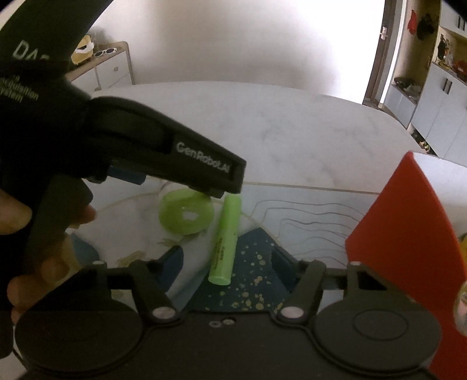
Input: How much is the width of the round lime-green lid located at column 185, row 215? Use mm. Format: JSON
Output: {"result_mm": 44}
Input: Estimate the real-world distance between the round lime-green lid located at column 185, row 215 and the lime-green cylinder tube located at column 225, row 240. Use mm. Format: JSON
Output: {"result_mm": 37}
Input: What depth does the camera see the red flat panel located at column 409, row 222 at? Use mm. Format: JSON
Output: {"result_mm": 96}
